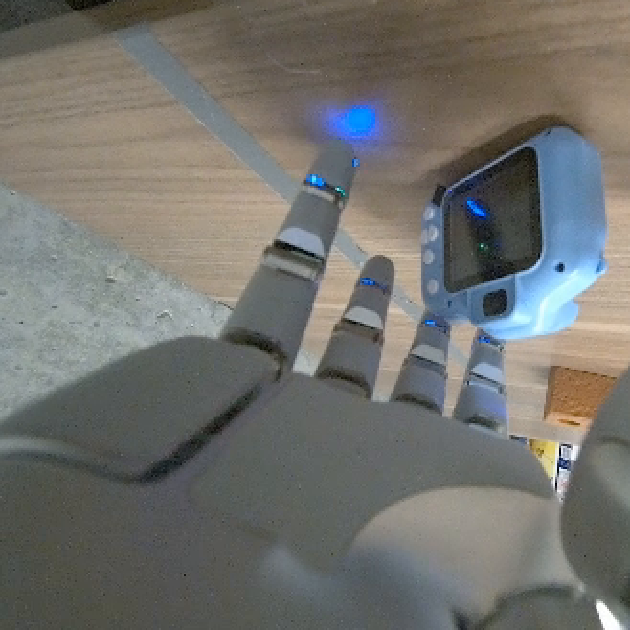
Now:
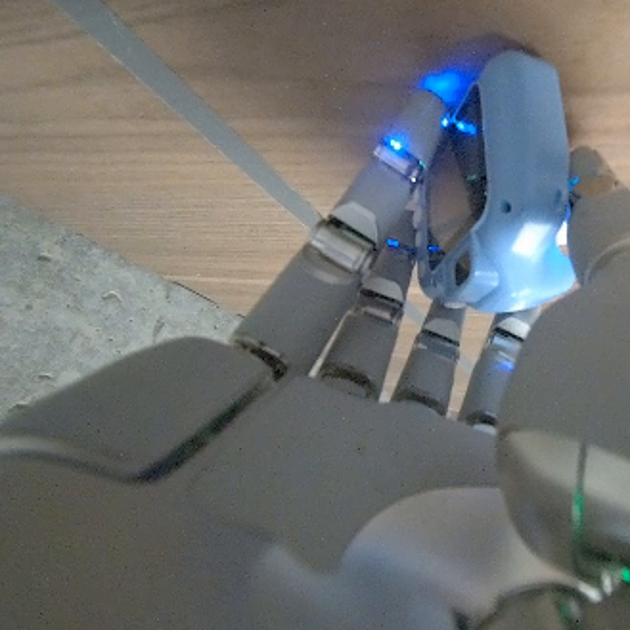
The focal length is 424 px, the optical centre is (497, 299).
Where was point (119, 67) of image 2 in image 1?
[202, 128]
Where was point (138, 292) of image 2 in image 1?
[188, 310]
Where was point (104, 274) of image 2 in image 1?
[159, 295]
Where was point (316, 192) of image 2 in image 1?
[358, 229]
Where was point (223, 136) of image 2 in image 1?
[281, 182]
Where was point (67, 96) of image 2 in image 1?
[154, 149]
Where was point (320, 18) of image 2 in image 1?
[376, 95]
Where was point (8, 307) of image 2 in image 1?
[79, 324]
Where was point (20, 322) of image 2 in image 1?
[88, 338]
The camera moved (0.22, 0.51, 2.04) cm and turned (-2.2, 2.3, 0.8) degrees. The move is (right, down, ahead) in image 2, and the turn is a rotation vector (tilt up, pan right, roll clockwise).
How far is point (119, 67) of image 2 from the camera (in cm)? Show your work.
Match in image 1: (202, 128)
Lens distortion: small, but non-square pixels can throw off triangulation
Estimated depth ≈ 15.7 cm
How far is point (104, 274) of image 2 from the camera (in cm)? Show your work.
Match in image 1: (159, 295)
Lens distortion: small
With the camera's turn undone = (159, 295) rotated by (2.2, -2.3, -0.8) degrees = (130, 283)
Shift in x = 130 - 104 = 26 px
Pixels from centre = 130 - 497 = -367 px
Depth = (focal length * move right - pixels from centre * move ahead) / shift = (424 * 0.22 - (-367) * 2.04) / 26 = (93.28 - (-748.68)) / 26 = 841.96 / 26 = 32.4 cm
